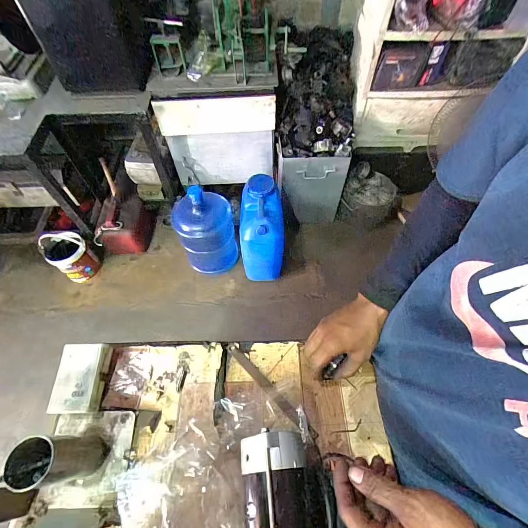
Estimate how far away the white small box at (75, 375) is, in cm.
46.4
